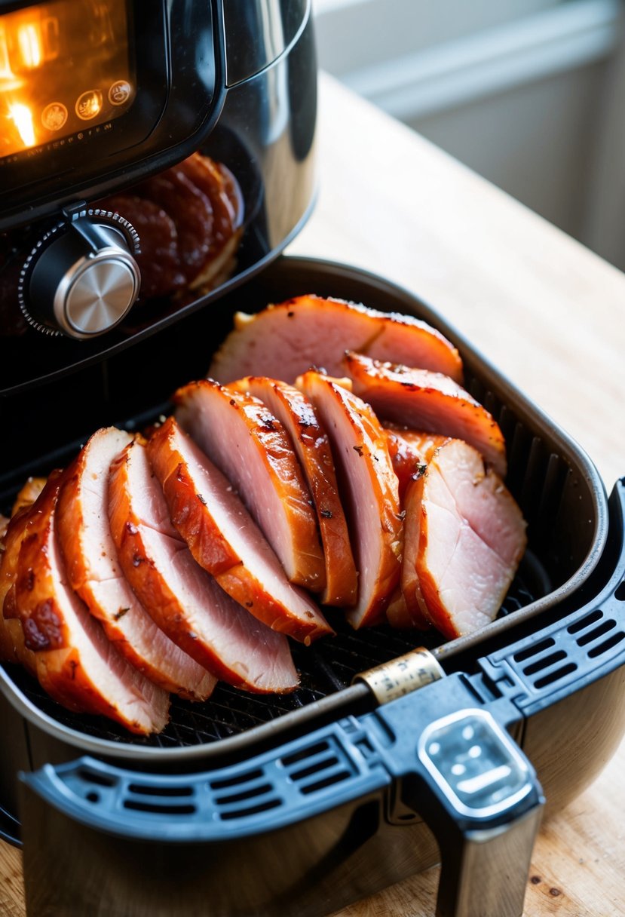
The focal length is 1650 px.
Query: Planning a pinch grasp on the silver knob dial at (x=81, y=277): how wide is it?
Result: Best guess: 55mm.
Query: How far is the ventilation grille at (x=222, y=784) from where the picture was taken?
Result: Maybe 585mm.
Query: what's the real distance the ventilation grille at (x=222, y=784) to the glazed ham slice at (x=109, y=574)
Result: 116mm or so.
